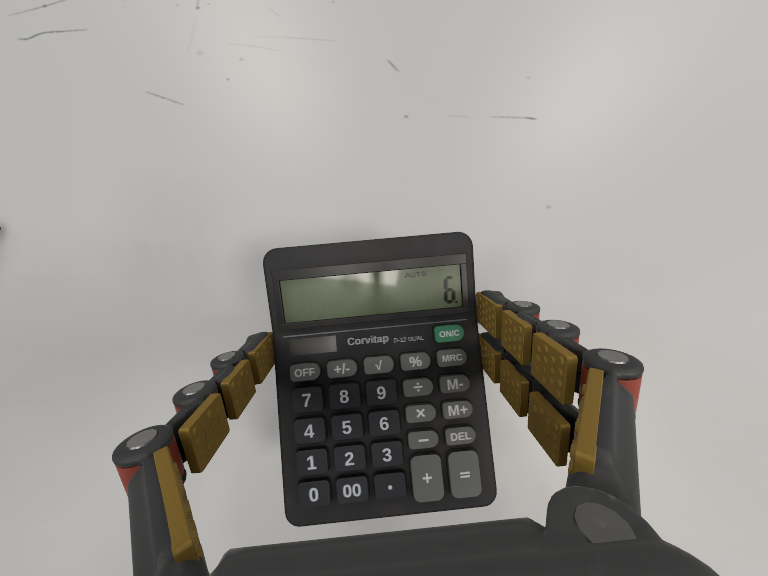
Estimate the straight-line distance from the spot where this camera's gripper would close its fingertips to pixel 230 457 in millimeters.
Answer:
171

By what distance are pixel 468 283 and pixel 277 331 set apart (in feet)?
0.37

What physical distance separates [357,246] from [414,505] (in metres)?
0.14

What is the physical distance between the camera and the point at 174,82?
11.13 inches

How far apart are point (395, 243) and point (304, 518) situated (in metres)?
0.16

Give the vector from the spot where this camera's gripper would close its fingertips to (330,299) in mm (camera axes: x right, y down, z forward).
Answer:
(-26, -24, -3)

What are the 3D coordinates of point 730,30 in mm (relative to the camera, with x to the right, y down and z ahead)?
(348, -259, 293)

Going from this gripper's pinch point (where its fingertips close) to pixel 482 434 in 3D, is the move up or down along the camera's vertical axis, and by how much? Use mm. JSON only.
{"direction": "down", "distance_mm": 52}

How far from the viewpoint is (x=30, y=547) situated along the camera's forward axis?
223 mm

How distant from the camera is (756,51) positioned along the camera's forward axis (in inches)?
11.39

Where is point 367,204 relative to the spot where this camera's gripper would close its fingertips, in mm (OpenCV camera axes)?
(-11, -106, 98)

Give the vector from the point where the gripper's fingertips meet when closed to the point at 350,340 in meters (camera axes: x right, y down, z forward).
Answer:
(-0.015, 0.000, -0.001)

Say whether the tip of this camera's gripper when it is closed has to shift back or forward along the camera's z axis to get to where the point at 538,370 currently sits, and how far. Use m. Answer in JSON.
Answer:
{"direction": "back", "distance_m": 0.056}

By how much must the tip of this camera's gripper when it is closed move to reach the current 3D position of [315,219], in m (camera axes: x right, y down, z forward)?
(-0.058, -0.092, 0.096)

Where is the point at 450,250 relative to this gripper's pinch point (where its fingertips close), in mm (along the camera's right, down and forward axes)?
(41, -51, -4)

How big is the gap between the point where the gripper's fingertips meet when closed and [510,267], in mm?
154

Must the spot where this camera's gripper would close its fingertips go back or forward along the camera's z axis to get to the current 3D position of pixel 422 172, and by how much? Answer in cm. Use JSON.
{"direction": "forward", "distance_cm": 10.3}

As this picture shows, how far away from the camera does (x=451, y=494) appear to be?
160 millimetres

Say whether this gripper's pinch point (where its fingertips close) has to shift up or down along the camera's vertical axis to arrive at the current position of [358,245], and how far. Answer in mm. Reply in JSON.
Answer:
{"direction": "up", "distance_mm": 54}

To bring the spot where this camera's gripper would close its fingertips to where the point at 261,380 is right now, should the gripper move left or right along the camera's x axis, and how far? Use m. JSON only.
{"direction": "left", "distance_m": 0.058}
